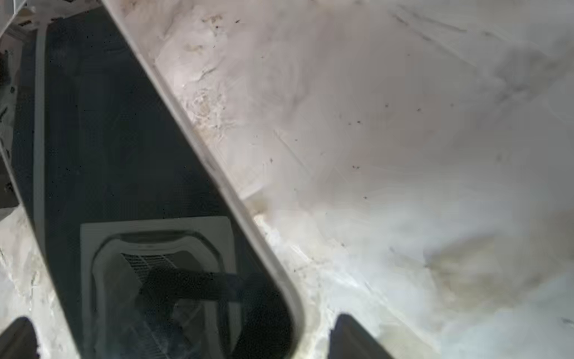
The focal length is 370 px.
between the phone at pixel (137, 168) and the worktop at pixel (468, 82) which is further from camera the worktop
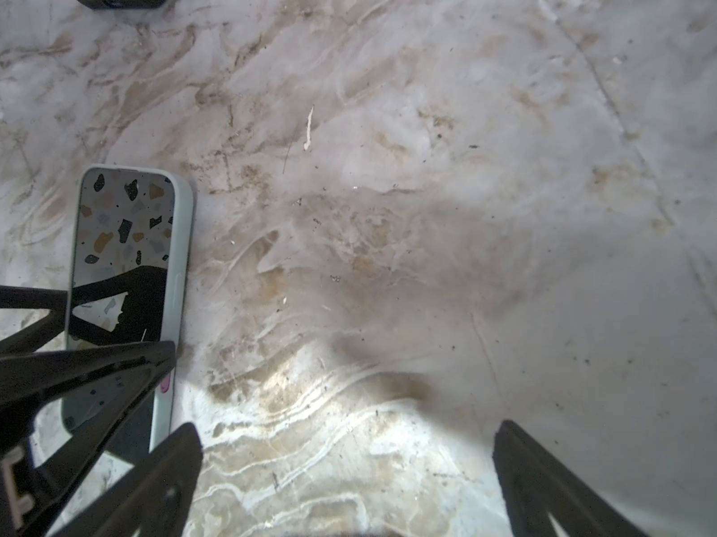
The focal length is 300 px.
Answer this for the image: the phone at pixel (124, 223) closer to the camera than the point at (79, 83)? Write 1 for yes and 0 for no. 1
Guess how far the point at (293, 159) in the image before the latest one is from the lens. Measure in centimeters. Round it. approx. 19 cm
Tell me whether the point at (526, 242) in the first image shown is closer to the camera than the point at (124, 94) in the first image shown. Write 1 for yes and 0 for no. 0
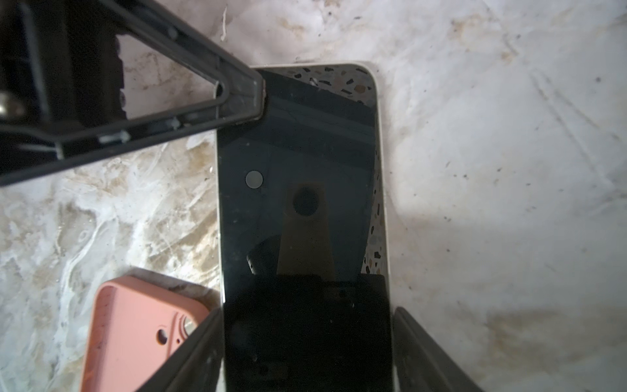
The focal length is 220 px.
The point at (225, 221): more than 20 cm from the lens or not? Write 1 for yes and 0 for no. 0
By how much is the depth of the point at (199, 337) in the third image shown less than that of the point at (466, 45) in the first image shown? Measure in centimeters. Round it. 8 cm
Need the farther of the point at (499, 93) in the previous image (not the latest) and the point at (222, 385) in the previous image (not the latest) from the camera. the point at (222, 385) in the previous image (not the latest)
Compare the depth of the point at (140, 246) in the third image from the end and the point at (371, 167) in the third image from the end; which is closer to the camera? the point at (140, 246) in the third image from the end
